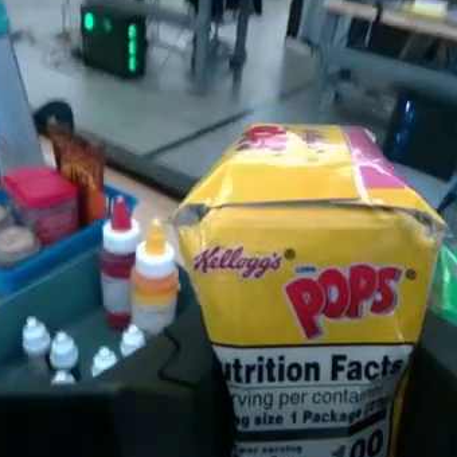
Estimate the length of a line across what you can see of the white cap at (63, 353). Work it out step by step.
Physical size: about 2.5 cm
Endpoints: (63, 332), (63, 368)
Size in the image = 368 - 332 = 36 px
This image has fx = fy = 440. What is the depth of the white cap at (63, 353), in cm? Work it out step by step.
Depth = focal length * physical size / size in the image = 440 * 2.5 / 36 = 30.6 cm
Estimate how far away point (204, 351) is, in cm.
6.8
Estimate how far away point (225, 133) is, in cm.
286.4
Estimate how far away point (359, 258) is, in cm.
6.8
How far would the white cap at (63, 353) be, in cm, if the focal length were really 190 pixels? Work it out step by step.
Depth = focal length * physical size / size in the image = 190 * 2.5 / 36 = 13.2 cm
